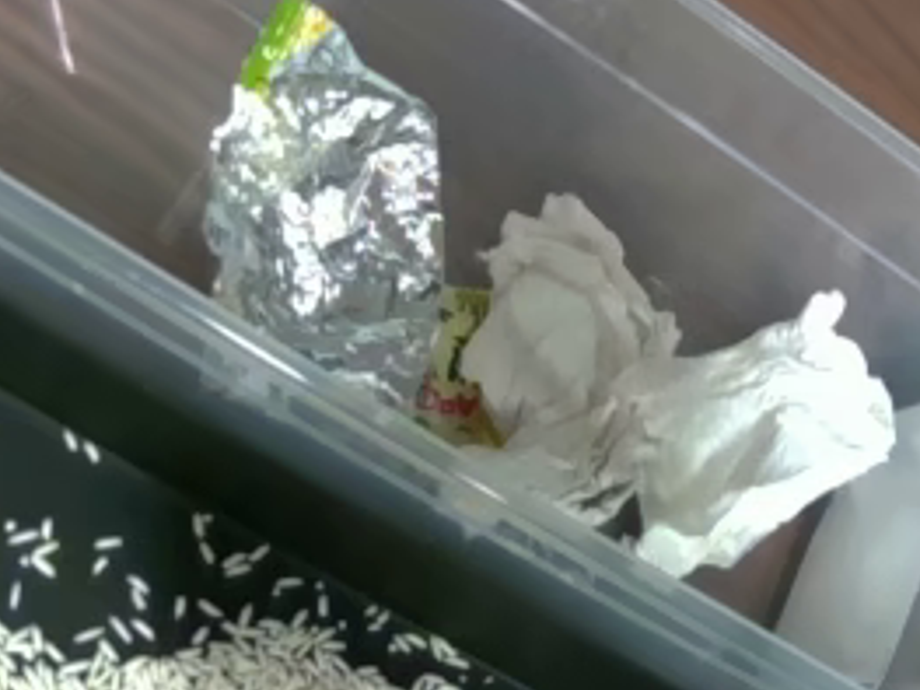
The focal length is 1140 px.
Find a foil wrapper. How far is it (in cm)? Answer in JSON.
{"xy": [327, 138], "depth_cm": 28.5}
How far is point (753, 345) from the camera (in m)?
0.300
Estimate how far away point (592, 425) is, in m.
0.288
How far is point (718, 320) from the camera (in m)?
0.346
